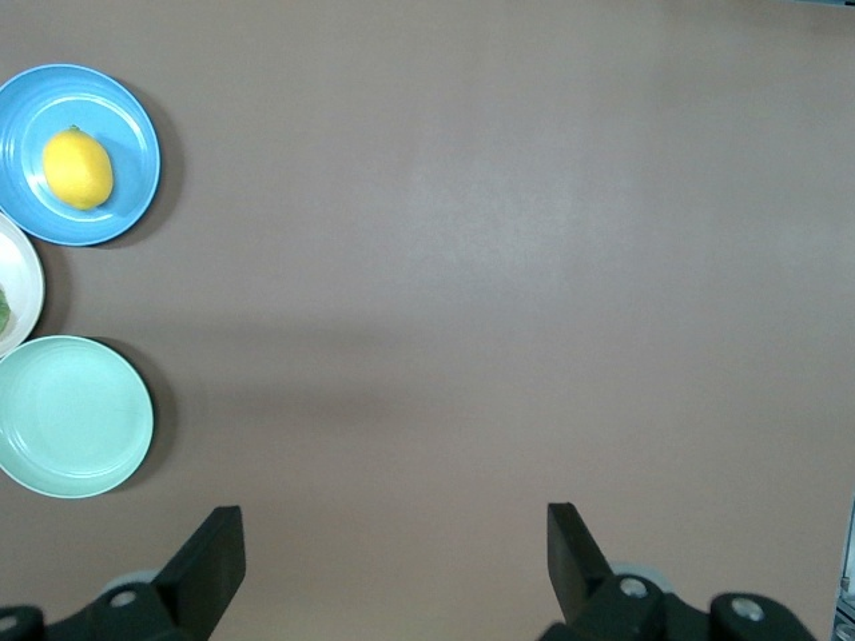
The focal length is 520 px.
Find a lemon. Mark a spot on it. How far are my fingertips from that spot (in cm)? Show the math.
Where the fingertips would meet: pixel (396, 510), depth ~ 16.4 cm
Lemon: pixel (78, 168), depth ~ 54.1 cm
Ahead = object depth - fingertip depth = 54.1 - 16.4 = 37.7 cm
Right of the fingertips ~ -36.1 cm
Down from the fingertips ~ -22.2 cm
Distance = sqrt(ahead**2 + right**2 + down**2) = sqrt(37.7**2 + (-36.1)**2 + (-22.2)**2) = 56.7 cm
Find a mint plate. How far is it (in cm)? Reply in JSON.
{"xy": [75, 418], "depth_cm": 62.9}
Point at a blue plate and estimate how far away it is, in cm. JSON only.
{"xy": [131, 180], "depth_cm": 60.0}
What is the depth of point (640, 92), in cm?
61.5
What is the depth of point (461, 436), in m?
0.655
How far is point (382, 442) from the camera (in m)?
0.652
